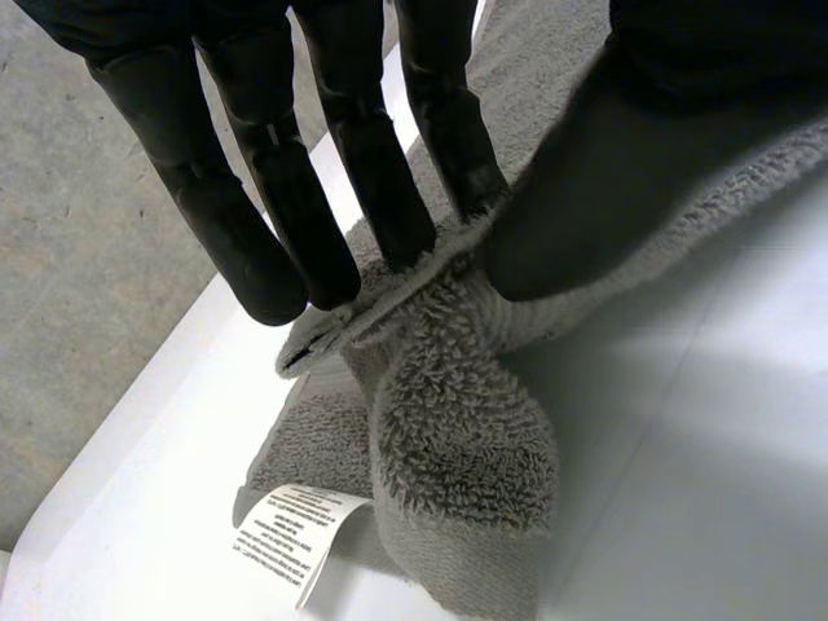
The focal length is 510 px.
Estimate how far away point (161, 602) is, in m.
0.247
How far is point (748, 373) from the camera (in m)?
0.124
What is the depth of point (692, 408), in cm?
12.8
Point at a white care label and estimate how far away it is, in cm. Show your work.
Position in the image: (286, 536)
Edges: (263, 577), (320, 489)
Apparent span = √((320 − 263)² + (577 − 489)²) = 105 px
Physical span ≈ 3.1 cm
Distance from the camera = focal length × physical span / apparent span = 510 × 3.1 / 105 = 15.1 cm
